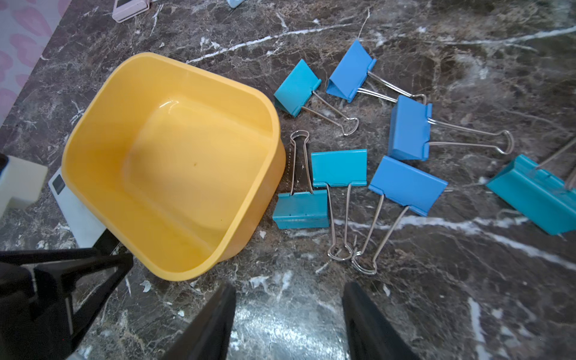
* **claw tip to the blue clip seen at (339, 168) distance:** 12.6 cm.
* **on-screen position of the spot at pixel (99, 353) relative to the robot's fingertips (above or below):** Below.
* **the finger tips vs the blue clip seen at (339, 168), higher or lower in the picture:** Lower.
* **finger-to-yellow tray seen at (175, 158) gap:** 24.1 cm.
